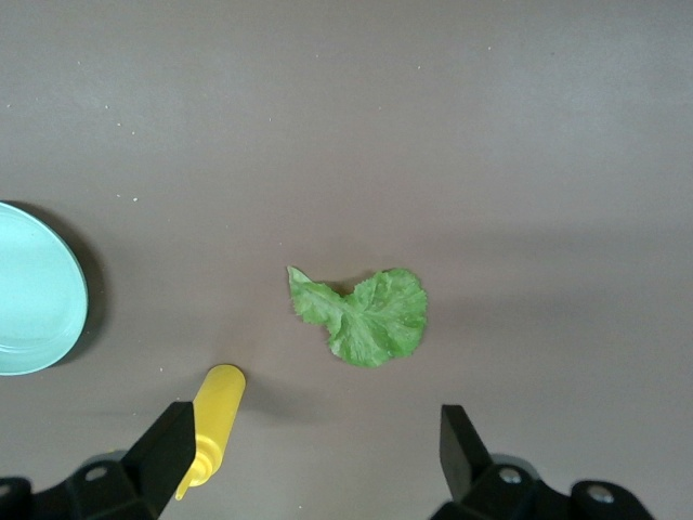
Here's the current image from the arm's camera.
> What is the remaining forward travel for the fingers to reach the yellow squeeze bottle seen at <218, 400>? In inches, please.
10.2 inches.
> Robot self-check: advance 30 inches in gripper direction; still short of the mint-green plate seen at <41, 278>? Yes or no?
No.
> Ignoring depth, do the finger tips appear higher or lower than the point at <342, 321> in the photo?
Lower.
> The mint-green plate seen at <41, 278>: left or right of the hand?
Left.
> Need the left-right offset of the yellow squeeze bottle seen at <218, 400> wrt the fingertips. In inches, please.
Left by 4.8 inches.
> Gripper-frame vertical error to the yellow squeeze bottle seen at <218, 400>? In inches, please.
Down by 4.5 inches.
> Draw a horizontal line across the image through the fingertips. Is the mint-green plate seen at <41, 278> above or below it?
Above.
